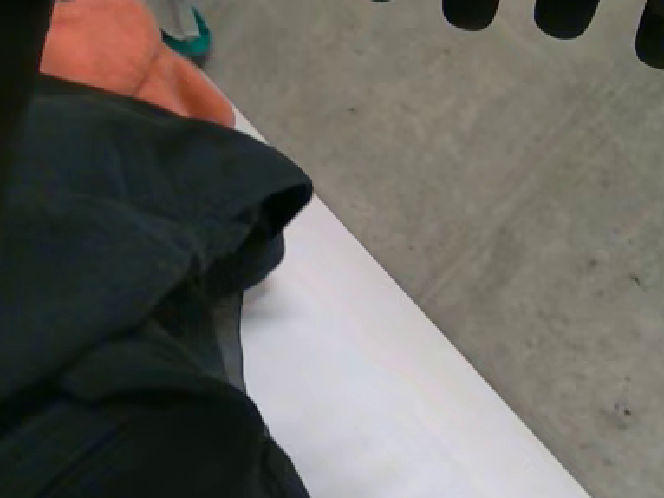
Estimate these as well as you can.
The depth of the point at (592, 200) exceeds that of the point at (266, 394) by 13.0cm.
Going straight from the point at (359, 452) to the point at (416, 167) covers 33.2cm.
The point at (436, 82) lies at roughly 71.5cm from the camera.
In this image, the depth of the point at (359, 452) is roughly 49.6cm.
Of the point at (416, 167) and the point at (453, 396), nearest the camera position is the point at (453, 396).
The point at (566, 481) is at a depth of 59.7cm.
